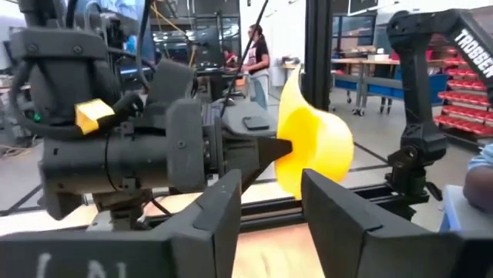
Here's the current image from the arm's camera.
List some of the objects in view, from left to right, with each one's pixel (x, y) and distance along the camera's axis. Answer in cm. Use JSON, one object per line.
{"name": "computer monitor", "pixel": [209, 54], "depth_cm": 364.2}
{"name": "black smartphone", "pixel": [254, 123], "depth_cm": 95.6}
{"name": "wooden workbench", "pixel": [289, 252], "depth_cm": 43.6}
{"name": "blue storage bin", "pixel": [346, 85], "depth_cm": 458.1}
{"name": "blue storage bin", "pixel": [372, 89], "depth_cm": 381.6}
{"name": "red storage bin", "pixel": [465, 84], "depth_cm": 268.4}
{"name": "red storage bin", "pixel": [477, 86], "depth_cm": 258.2}

